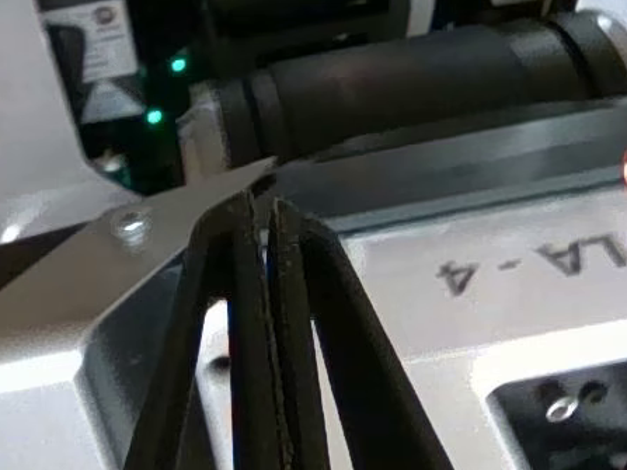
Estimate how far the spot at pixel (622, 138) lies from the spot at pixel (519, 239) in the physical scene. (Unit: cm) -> 5.7 cm
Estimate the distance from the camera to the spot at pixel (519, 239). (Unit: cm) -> 27.9 cm
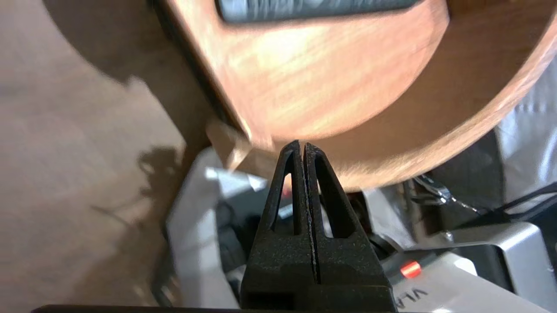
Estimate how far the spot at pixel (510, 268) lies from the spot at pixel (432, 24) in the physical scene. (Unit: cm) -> 27.5 cm
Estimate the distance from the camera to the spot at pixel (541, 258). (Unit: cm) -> 31.8 cm
